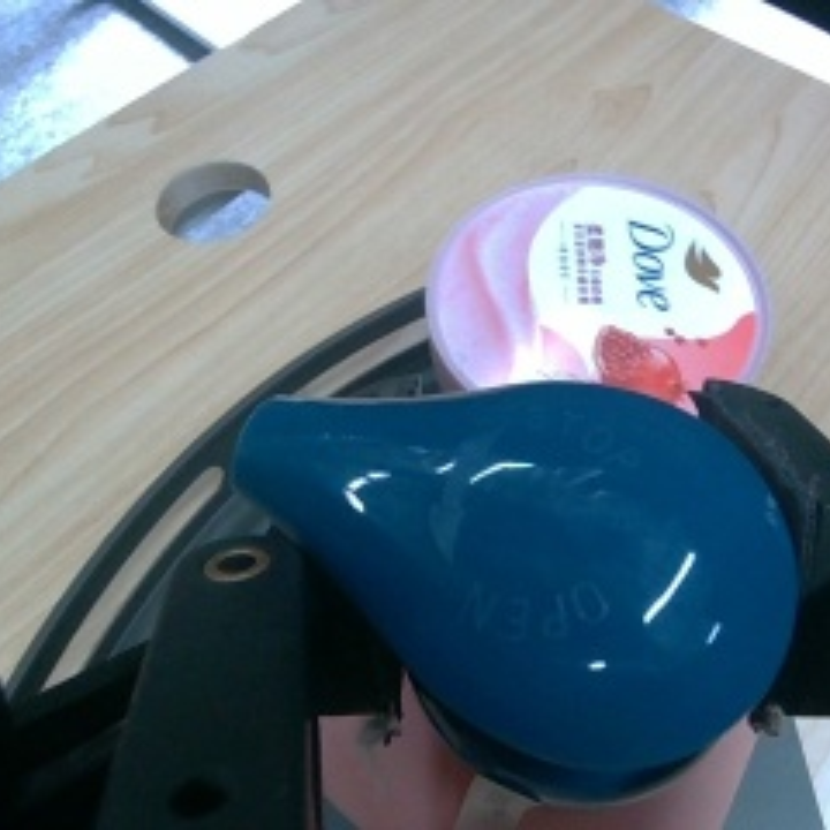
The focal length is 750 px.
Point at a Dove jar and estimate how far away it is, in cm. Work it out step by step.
Position in the image: (596, 285)
Opposite edges: (435, 275), (766, 303)
Size in the image = √((766 - 435)² + (303 - 275)²) = 332 px
Actual size ≈ 9.4 cm
Depth = focal length × actual size / size in the image = 750 × 9.4 / 332 = 21.2 cm
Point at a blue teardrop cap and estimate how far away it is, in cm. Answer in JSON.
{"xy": [537, 523], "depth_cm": 7.0}
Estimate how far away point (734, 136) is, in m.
0.352
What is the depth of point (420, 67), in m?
0.378
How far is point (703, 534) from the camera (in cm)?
7.0
